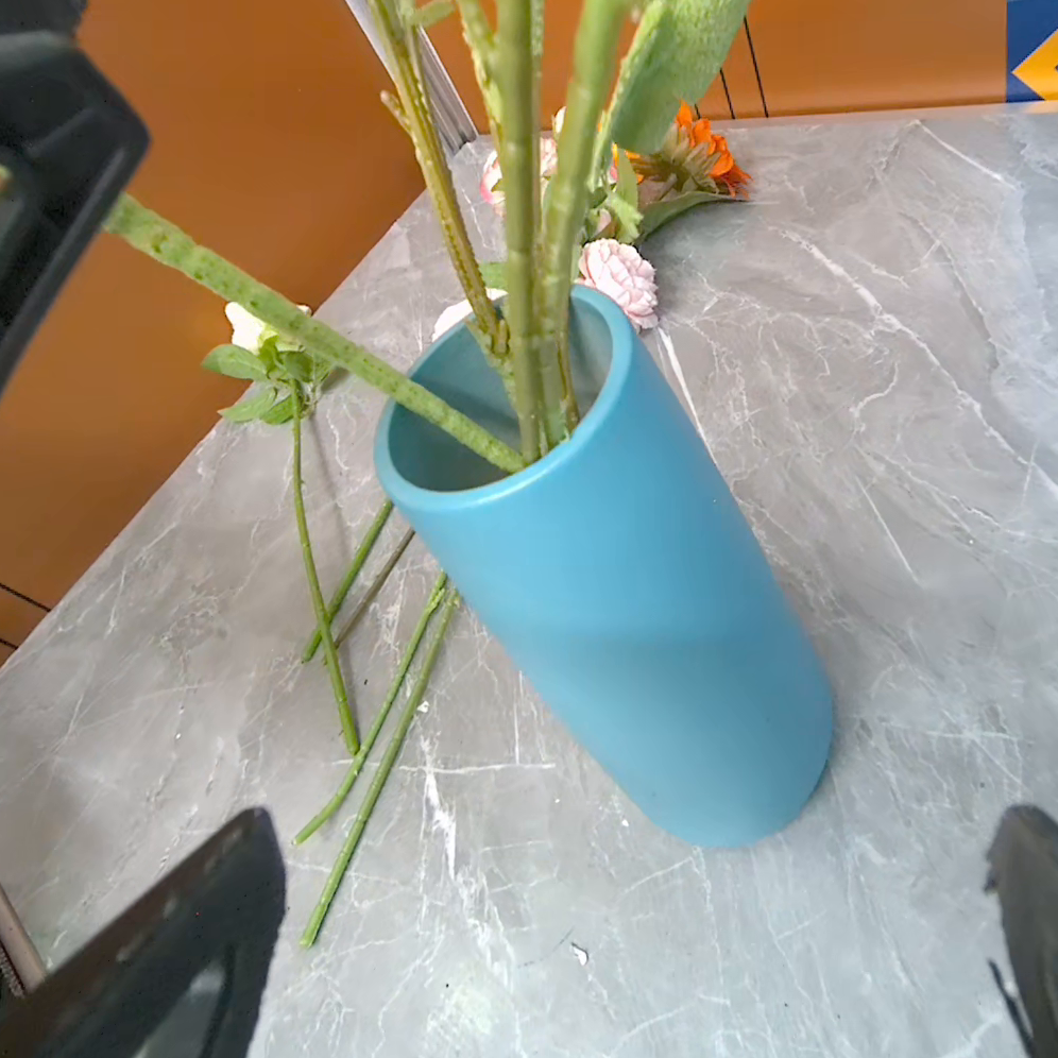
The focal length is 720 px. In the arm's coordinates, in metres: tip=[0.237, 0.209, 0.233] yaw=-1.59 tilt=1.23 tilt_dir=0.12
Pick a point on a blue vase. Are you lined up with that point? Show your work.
Blue vase: pixel (601, 558)
Spot straight below the gripper: (865, 1018)
Offset right in the image ≈ -0.020 m
Offset up in the image ≈ 0.068 m
Image right, in the arm's axes = (cos(yaw), sin(yaw)) = (cos(-1.59), sin(-1.59)) = (-0.019, -1.000)
Image up, in the arm's axes = (-sin(yaw), cos(yaw)) = (1.000, -0.019)
Move = offset right * image right + offset up * image up = -0.020 * (-0.019, -1.000) + 0.068 * (1.000, -0.019) = (0.068, 0.019) m
Goal = tip + move = (0.237, 0.209) + (0.068, 0.019) = (0.305, 0.228) m
Distance to move = sqrt(0.068^2 + 0.019^2) = 0.071 m
Lined up (within 0.02 m)? 0.071 >= 0.02, so no
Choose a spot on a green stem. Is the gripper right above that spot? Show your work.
Green stem: pixel (410, 664)
Spot straight below the gripper: (865, 1018)
Offset right in the image ≈ -0.223 m
Offset up in the image ≈ 0.162 m
Image right, in the arm's axes = (cos(yaw), sin(yaw)) = (cos(-1.59), sin(-1.59)) = (-0.019, -1.000)
Image up, in the arm's axes = (-sin(yaw), cos(yaw)) = (1.000, -0.019)
Move = offset right * image right + offset up * image up = -0.223 * (-0.019, -1.000) + 0.162 * (1.000, -0.019) = (0.166, 0.220) m
Goal = tip + move = (0.237, 0.209) + (0.166, 0.220) = (0.403, 0.429) m
Distance to move = sqrt(0.166^2 + 0.220^2) = 0.276 m
Lined up (within 0.02 m)? 0.276 >= 0.02, so no
